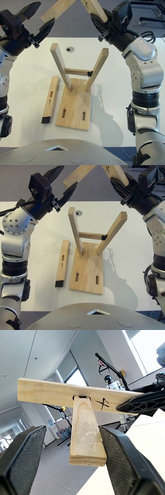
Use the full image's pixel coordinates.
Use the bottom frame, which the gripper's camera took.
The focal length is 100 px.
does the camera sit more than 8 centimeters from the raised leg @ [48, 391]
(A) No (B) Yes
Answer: B
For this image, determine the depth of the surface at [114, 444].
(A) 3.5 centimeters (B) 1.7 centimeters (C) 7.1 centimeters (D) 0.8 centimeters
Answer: C
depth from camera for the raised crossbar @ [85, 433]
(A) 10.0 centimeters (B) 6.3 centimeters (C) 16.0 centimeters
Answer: A
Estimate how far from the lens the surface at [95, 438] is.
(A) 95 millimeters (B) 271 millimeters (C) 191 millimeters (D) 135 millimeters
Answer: A
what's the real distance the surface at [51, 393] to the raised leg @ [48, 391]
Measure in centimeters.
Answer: 0.5 centimeters.
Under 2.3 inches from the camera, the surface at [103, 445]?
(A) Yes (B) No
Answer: B
